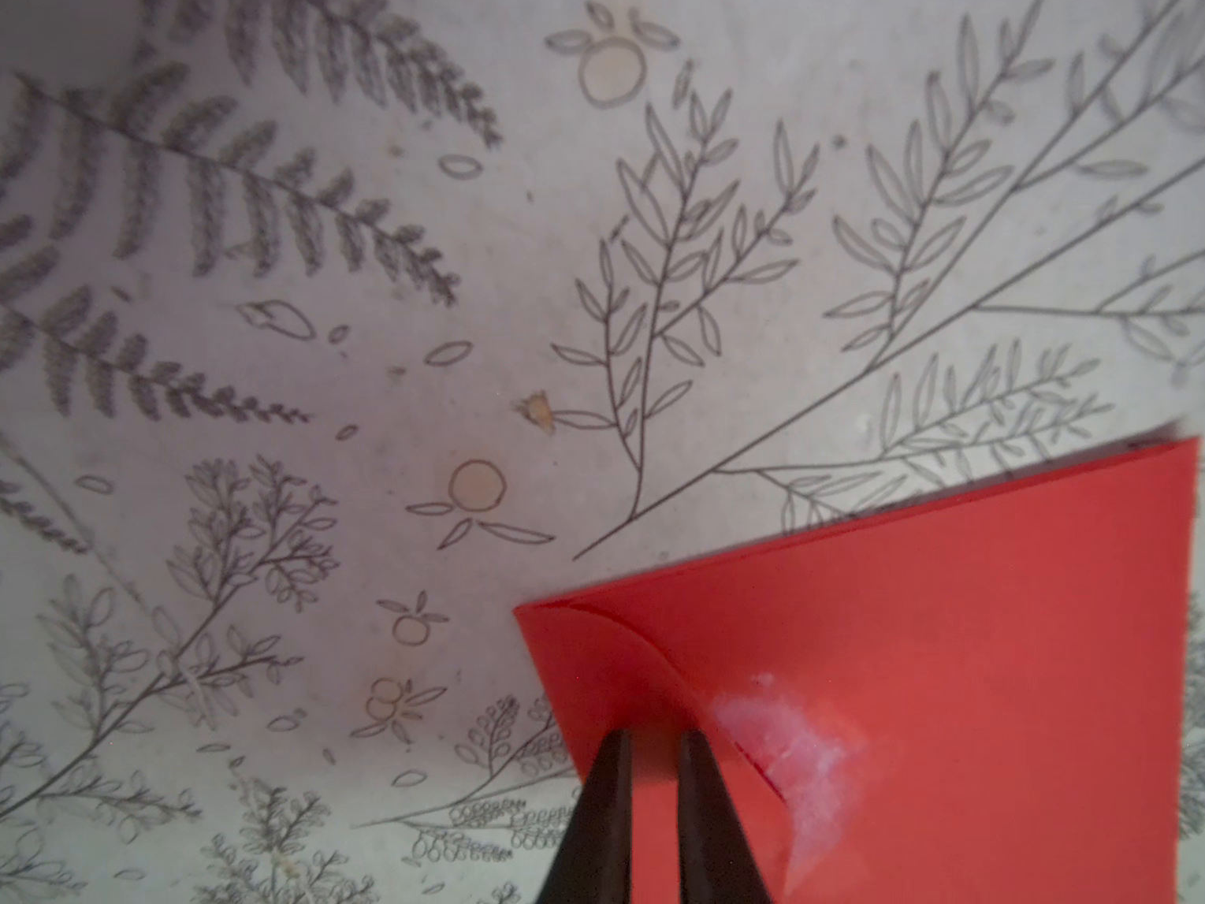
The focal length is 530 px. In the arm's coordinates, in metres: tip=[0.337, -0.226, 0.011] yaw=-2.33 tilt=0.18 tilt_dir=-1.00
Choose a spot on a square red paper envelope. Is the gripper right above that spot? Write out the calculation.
Square red paper envelope: pixel (920, 669)
Going straight down, the gripper lands at: (669, 748)
Offset right in the picture ≈ 0.042 m
Offset up in the picture ≈ 0.017 m
Picture right, in the arm's axes = (cos(yaw), sin(yaw)) = (cos(-2.33), sin(-2.33)) = (-0.688, -0.725)
Picture up, in the arm's axes = (-sin(yaw), cos(yaw)) = (0.725, -0.688)
Move = offset right × picture right + offset up × picture up = 0.042 × (-0.688, -0.725) + 0.017 × (0.725, -0.688) = (-0.017, -0.042) m
Target = tip + move = (0.337, -0.226) + (-0.017, -0.042) = (0.320, -0.268) m
Distance to move = √((-0.017)² + (-0.042)²) = 0.045 m
Lined up (within 0.02 m)? 0.045 ≥ 0.02, so no
